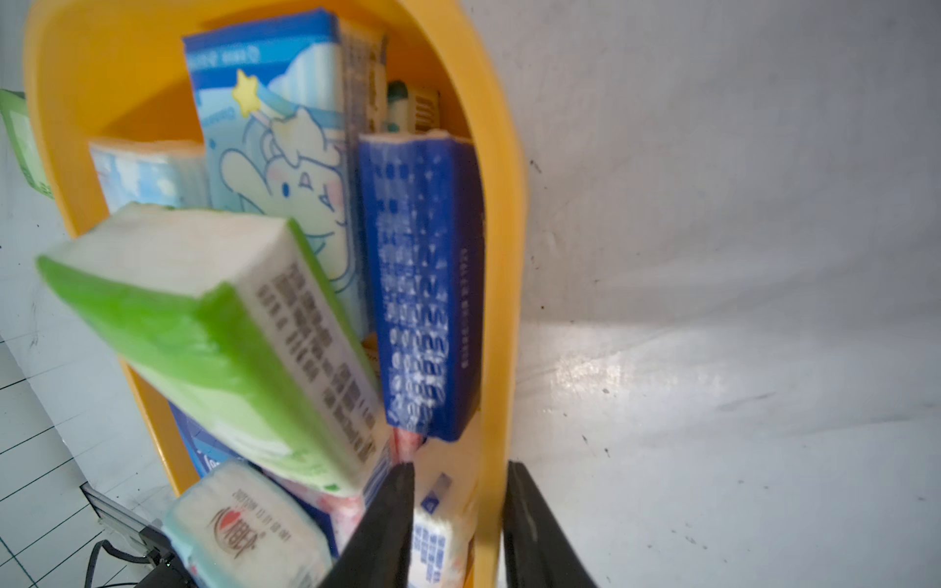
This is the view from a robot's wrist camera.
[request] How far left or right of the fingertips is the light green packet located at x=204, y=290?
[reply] 4.3cm to the left
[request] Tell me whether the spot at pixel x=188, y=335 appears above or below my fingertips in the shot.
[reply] above
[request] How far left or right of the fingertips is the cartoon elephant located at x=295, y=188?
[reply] 4.0cm to the left
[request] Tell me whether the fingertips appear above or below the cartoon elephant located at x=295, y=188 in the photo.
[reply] below
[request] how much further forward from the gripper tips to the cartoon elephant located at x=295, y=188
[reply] about 1.9cm
